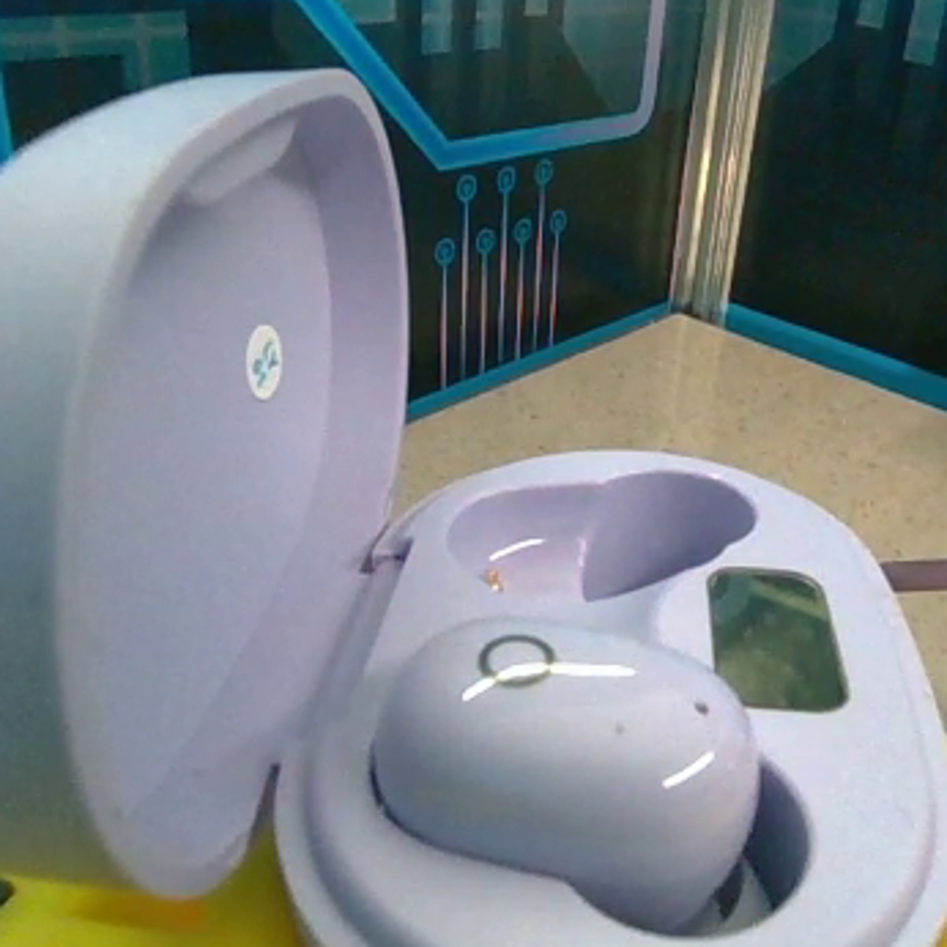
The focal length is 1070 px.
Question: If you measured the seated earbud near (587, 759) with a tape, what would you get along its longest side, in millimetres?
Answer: 20 mm.

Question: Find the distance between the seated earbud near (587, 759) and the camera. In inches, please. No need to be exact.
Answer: 2 in.

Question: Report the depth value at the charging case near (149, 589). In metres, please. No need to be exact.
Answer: 0.06 m.

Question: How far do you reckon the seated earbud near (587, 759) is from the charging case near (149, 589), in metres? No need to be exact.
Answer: 0.03 m.

